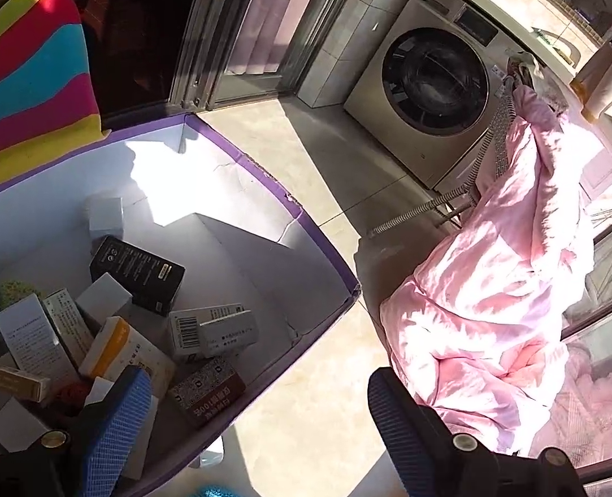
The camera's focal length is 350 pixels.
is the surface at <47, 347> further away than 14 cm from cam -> Yes
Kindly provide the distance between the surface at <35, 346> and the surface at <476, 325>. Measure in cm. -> 97
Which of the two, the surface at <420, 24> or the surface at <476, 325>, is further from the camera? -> surface at <420, 24>
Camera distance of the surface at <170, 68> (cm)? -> 105
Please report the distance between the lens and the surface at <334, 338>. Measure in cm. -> 96
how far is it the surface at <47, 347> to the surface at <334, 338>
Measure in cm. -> 83
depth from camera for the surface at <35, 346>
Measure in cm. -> 20
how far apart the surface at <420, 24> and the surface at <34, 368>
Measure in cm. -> 162
